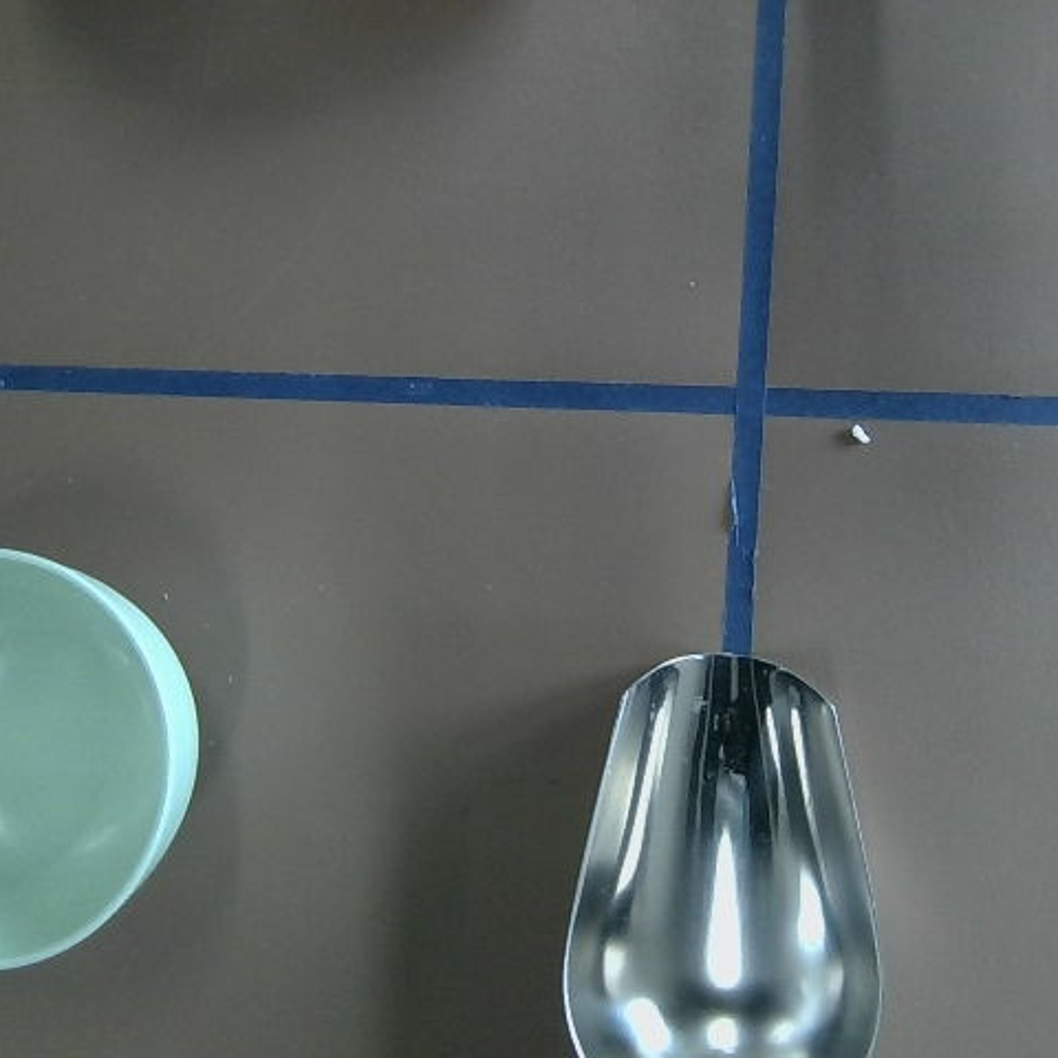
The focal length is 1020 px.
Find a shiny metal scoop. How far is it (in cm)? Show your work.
Pixel: (721, 935)
Opposite edges: (585, 856), (862, 856)
Apparent size = 862 - 585 = 277 px
Actual size: about 9.0 cm
Distance = focal length * actual size / apparent size = 1020 * 9.0 / 277 = 33.1 cm
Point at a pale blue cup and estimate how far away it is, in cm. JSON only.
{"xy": [47, 737], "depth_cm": 37.6}
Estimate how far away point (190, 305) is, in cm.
38.8
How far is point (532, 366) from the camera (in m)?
0.371
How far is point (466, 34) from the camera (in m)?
0.379
